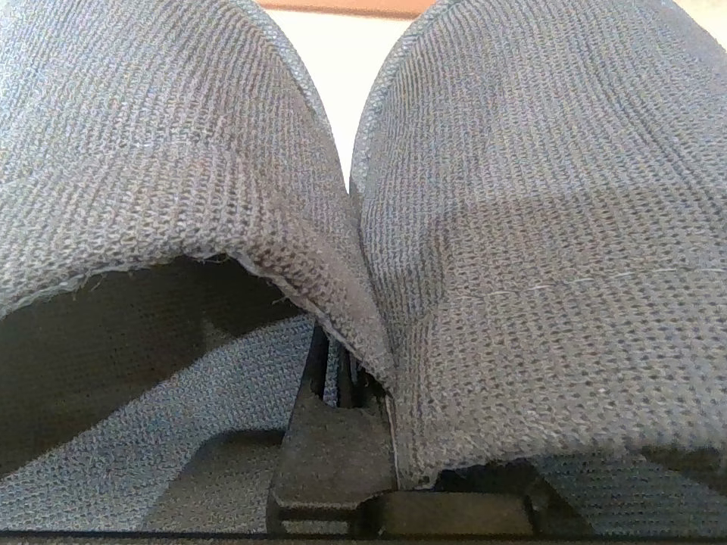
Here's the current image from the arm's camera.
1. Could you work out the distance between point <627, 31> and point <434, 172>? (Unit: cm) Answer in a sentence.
The distance of point <627, 31> from point <434, 172> is about 5.1cm.
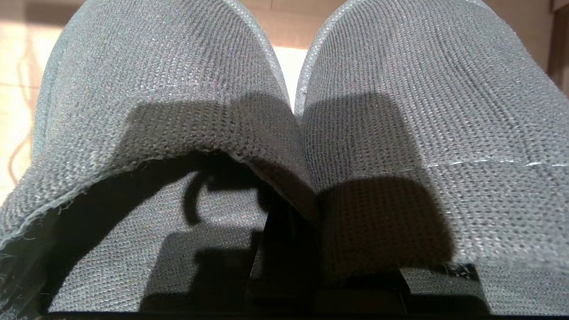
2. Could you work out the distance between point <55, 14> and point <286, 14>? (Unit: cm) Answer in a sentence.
The distance of point <55, 14> from point <286, 14> is about 44.0cm.
